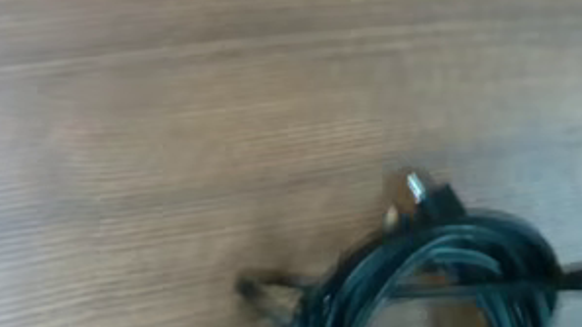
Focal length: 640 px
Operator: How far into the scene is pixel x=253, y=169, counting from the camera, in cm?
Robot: about 25.2 centimetres
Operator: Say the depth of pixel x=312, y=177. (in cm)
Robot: about 25.7 centimetres
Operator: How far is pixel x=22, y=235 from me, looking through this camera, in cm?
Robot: about 23.4 centimetres
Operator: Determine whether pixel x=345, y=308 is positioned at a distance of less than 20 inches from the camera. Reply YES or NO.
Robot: YES
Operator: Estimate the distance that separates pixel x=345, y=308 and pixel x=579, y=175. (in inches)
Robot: about 5.5 inches
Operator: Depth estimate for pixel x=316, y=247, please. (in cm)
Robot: about 25.6 centimetres
